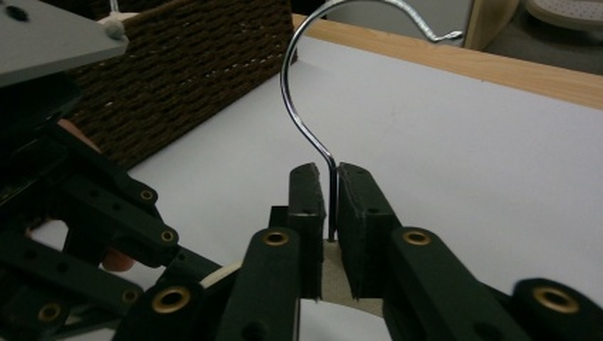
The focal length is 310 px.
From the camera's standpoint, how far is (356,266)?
0.079 metres

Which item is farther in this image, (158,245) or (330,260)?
(158,245)

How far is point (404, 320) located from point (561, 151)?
0.867 ft

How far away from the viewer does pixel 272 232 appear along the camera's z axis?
7.2 centimetres

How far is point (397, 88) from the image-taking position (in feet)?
1.114

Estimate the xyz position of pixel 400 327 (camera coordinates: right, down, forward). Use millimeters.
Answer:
(22, 35, 68)

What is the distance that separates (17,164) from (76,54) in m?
0.047

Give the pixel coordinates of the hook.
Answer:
[286,85]

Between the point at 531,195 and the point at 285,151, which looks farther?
the point at 285,151

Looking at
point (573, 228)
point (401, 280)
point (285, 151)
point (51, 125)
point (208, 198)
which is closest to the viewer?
point (401, 280)

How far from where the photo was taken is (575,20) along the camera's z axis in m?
1.333

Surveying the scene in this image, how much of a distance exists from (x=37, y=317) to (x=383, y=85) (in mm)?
336

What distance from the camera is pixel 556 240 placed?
0.653 ft

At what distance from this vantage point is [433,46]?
42.8cm

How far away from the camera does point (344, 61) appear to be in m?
0.396

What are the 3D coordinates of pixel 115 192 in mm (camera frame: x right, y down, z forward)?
(-83, 10, 138)

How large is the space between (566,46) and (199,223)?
5.872ft

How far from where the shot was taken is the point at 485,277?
0.626 ft
